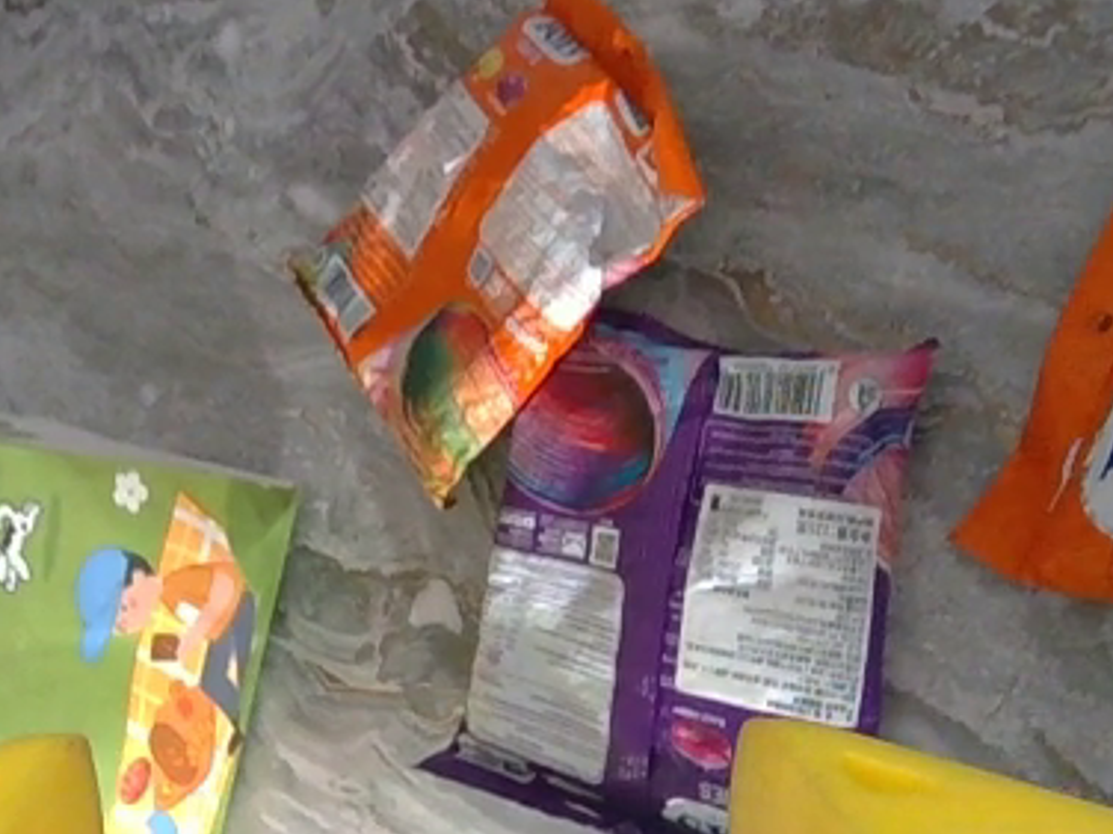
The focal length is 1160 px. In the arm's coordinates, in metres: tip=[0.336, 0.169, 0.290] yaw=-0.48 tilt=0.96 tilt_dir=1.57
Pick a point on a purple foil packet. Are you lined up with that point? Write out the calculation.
Purple foil packet: pixel (697, 581)
Spot straight below the gripper: (983, 780)
Gap right in the image ≈ -0.060 m
Gap up in the image ≈ 0.054 m
Image right, in the arm's axes = (cos(yaw), sin(yaw)) = (cos(-0.48), sin(-0.48)) = (0.887, -0.462)
Image up, in the arm's axes = (-sin(yaw), cos(yaw)) = (0.462, 0.887)
Move = gap right × image right + gap up × image up = -0.060 × (0.887, -0.462) + 0.054 × (0.462, 0.887) = (-0.028, 0.076) m
Target = tip + move = (0.336, 0.169) + (-0.028, 0.076) = (0.308, 0.245) m
Distance to move = √((-0.028)² + 0.076²) = 0.081 m
Lined up (within 0.02 m)? 0.081 ≥ 0.02, so no
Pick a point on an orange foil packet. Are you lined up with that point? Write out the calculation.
Orange foil packet: pixel (504, 226)
Spot straight below the gripper: (983, 780)
Gap right in the image ≈ -0.106 m
Gap up in the image ≈ 0.173 m
Image right, in the arm's axes = (cos(yaw), sin(yaw)) = (cos(-0.48), sin(-0.48)) = (0.887, -0.462)
Image up, in the arm's axes = (-sin(yaw), cos(yaw)) = (0.462, 0.887)
Move = gap right × image right + gap up × image up = -0.106 × (0.887, -0.462) + 0.173 × (0.462, 0.887) = (-0.014, 0.202) m
Target = tip + move = (0.336, 0.169) + (-0.014, 0.202) = (0.322, 0.371) m
Distance to move = √((-0.014)² + 0.202²) = 0.202 m
Lined up (within 0.02 m)? 0.202 ≥ 0.02, so no
